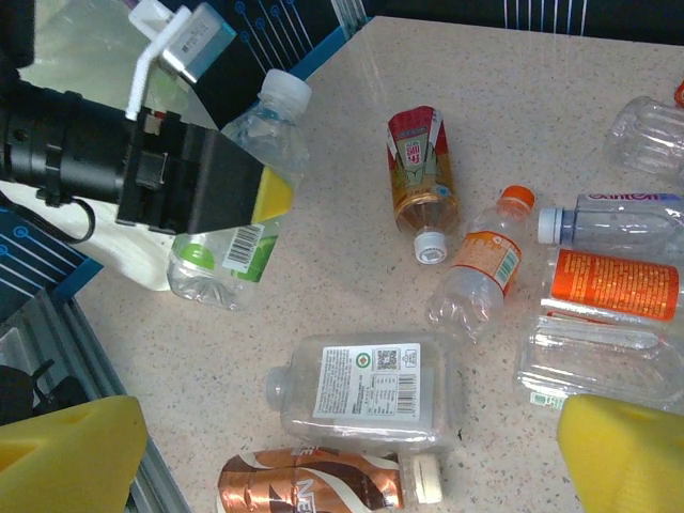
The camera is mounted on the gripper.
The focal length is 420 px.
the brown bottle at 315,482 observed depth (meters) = 0.29
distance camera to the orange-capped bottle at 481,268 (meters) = 0.34
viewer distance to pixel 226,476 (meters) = 0.31
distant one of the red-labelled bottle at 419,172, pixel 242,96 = pixel 242,96
